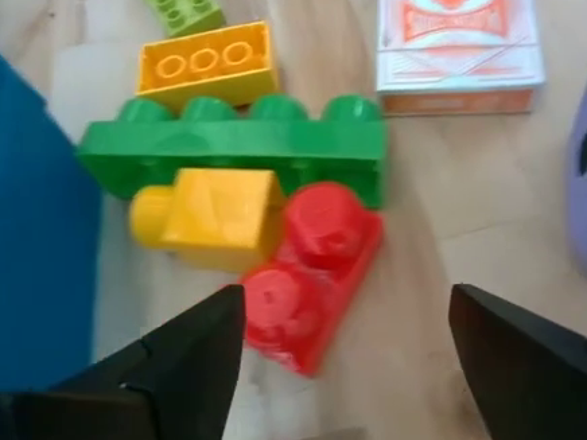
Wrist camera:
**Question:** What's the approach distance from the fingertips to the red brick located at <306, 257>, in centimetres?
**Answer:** 3.5

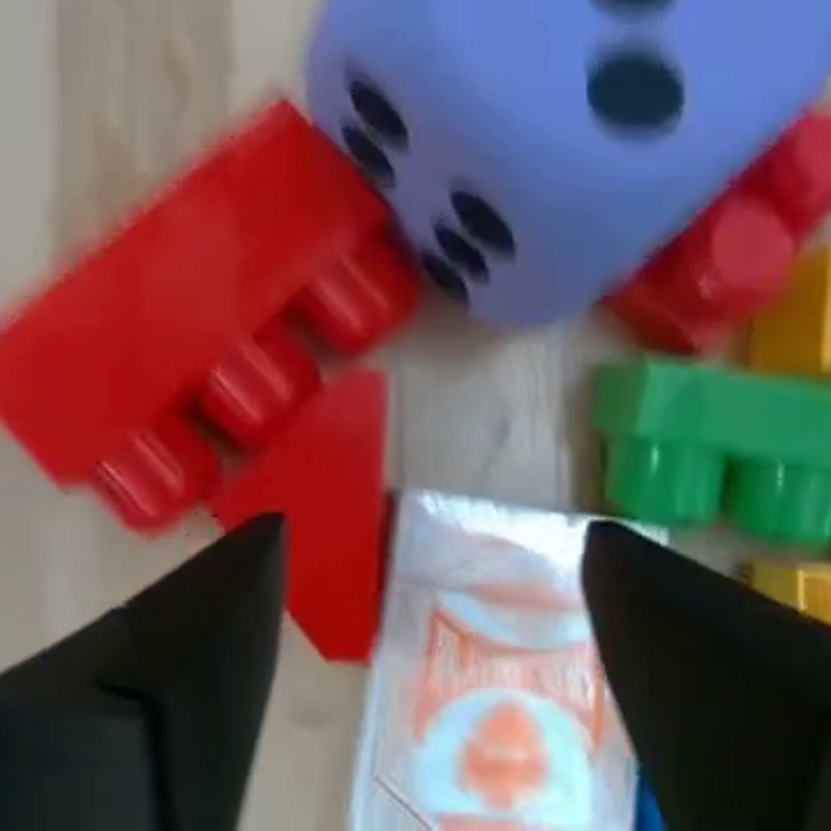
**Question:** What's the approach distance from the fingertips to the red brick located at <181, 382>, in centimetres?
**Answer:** 6.1

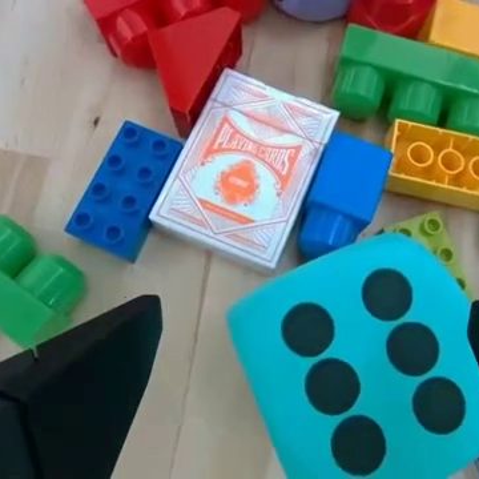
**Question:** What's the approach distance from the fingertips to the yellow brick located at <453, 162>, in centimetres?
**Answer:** 12.7

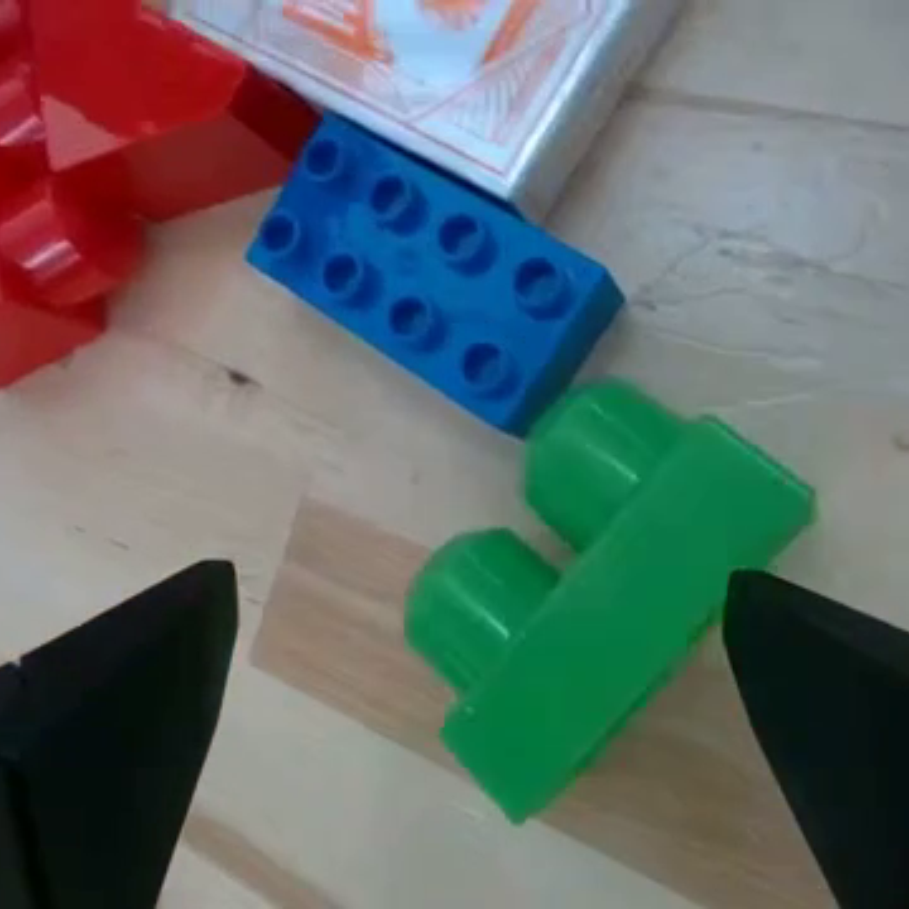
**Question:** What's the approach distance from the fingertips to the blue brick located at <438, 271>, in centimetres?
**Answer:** 5.1

